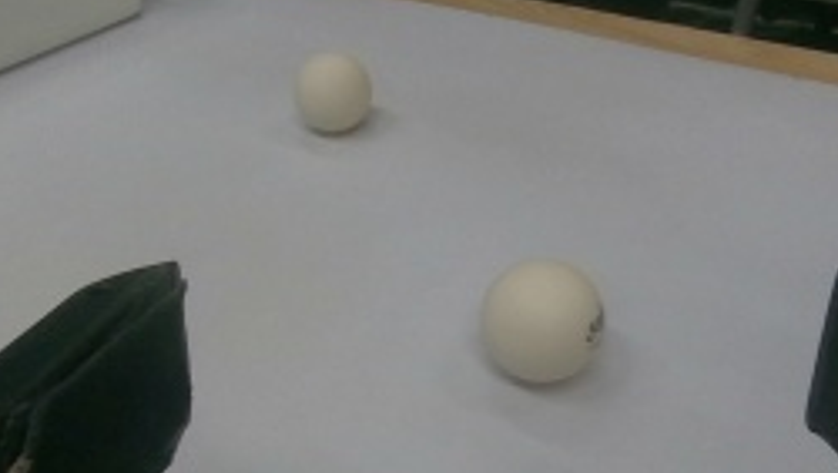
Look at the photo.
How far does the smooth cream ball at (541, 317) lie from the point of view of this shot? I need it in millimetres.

224 millimetres.

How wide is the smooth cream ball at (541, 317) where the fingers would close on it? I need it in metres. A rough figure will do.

About 0.04 metres.

